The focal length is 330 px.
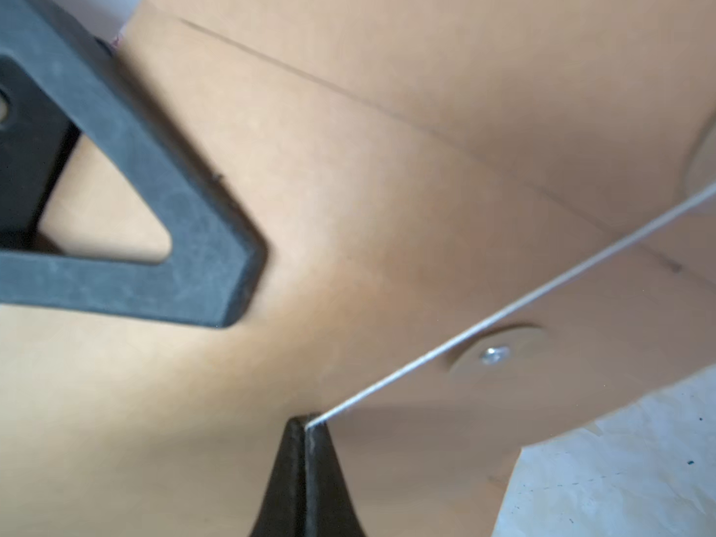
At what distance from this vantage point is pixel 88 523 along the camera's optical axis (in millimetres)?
85

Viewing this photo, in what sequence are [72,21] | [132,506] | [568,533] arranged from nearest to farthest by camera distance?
[72,21] → [132,506] → [568,533]

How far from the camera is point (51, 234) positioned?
2.39 inches

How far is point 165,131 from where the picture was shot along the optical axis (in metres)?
0.056

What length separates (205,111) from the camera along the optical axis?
5.7cm

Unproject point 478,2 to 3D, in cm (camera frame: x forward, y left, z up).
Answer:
(5.2, -1.8, 3.8)

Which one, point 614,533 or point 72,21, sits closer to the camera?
point 72,21

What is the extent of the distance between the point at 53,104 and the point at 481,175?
86 millimetres

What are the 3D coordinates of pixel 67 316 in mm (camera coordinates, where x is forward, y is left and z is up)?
(63, 63, -10)

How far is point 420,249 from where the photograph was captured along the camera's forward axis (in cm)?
6.6

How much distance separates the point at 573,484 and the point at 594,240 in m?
0.417

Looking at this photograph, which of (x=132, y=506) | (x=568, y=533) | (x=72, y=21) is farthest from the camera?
(x=568, y=533)

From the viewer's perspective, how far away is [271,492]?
6.8 cm

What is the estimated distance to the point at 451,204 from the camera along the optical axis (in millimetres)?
63

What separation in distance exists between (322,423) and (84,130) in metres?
0.083

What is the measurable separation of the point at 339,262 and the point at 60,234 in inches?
2.36

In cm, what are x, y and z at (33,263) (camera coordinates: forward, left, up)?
(5.3, 6.1, 0.1)

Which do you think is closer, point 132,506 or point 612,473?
point 132,506

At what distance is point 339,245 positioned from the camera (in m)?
0.062

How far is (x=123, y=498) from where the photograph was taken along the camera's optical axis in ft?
0.277

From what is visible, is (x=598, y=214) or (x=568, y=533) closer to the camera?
(x=598, y=214)

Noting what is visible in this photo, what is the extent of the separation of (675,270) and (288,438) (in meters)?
0.094

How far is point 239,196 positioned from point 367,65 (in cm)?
3.1
